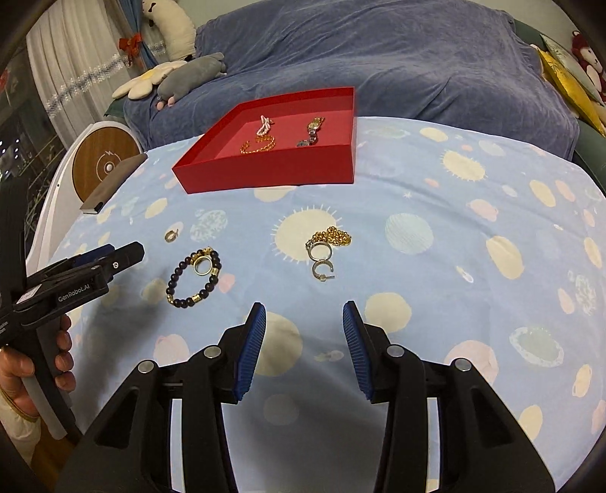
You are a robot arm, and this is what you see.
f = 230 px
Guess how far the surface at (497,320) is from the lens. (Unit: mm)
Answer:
128 millimeters
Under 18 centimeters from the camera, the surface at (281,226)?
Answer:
no
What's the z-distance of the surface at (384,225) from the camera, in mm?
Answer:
207 millimeters
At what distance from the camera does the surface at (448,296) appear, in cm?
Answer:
15.3 centimeters
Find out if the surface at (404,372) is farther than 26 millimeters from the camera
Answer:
yes
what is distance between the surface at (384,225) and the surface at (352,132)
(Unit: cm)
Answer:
11.0 centimeters
